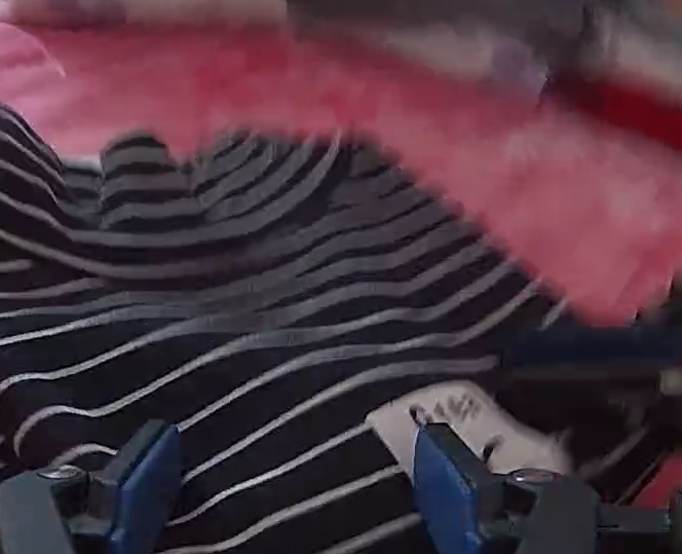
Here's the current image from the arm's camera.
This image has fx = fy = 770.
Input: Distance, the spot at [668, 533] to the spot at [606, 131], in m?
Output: 0.562 m
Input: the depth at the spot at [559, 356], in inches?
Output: 7.5 in
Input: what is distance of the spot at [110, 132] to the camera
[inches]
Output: 13.9 in
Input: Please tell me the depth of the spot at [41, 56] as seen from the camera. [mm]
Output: 402 mm
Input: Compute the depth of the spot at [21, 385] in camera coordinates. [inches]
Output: 5.9 in
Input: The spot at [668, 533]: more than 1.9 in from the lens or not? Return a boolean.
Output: true
